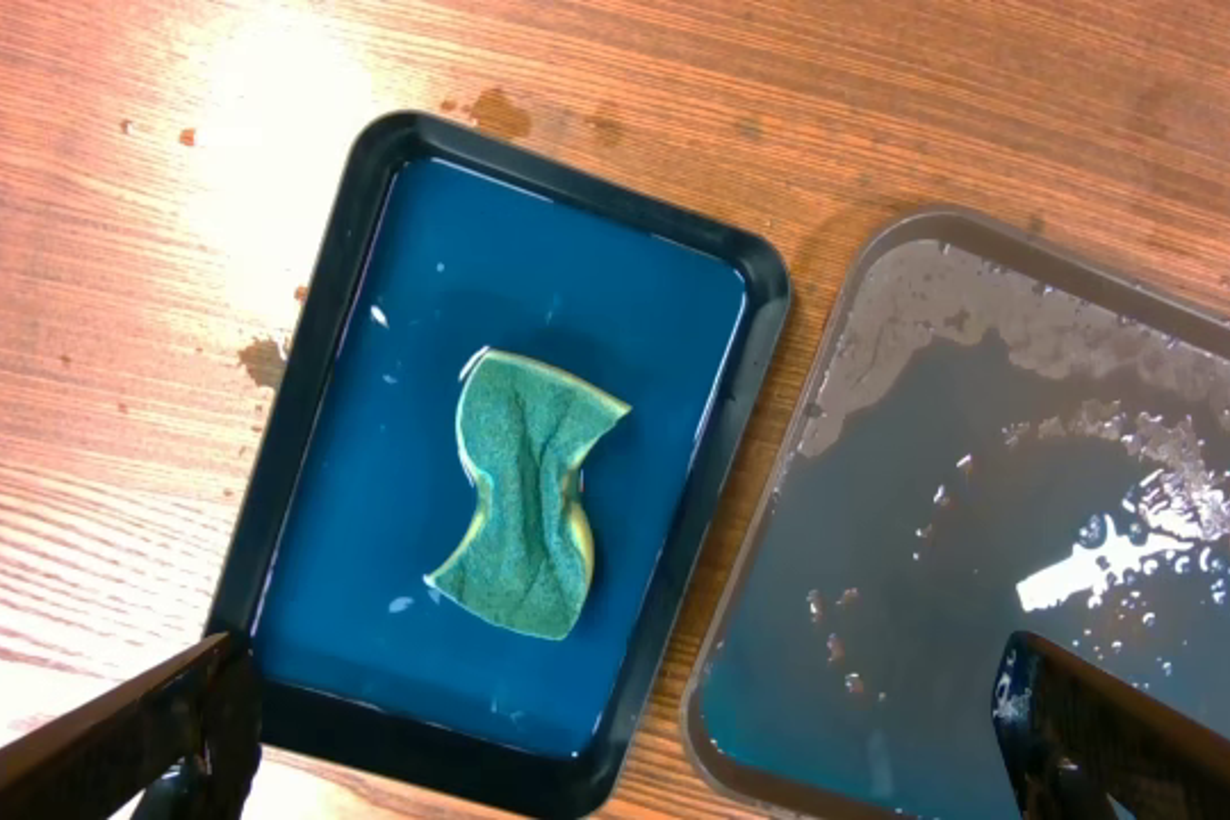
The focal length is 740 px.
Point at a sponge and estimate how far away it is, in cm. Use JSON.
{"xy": [531, 417], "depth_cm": 31.2}
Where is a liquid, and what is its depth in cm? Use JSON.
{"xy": [506, 272], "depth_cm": 33.4}
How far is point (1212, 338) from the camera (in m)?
0.356
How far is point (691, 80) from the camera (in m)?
0.336
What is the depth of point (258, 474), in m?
0.305
